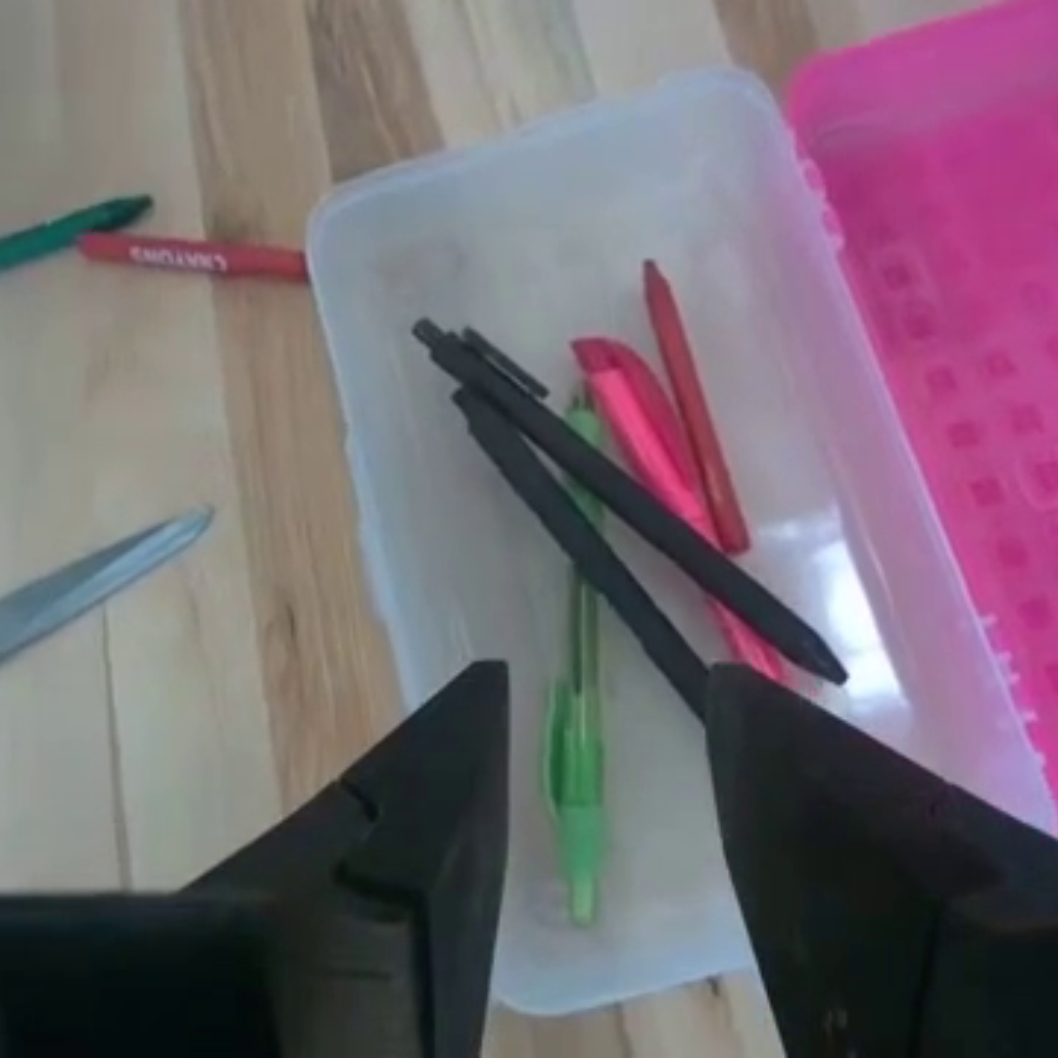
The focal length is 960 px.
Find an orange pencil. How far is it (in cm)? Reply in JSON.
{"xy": [665, 312], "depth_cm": 27.0}
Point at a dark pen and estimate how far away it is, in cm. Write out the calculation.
Pixel: (571, 454)
Edge pixels: (419, 324), (842, 680)
Size in pixels = √((842 − 419)² + (680 − 324)²) = 553 px
True size ≈ 14.4 cm
Distance from the camera = focal length × true size / size in pixels = 960 × 14.4 / 553 = 25.0 cm
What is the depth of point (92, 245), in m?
0.30
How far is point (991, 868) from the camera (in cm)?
6.2
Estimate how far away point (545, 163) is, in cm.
26.4
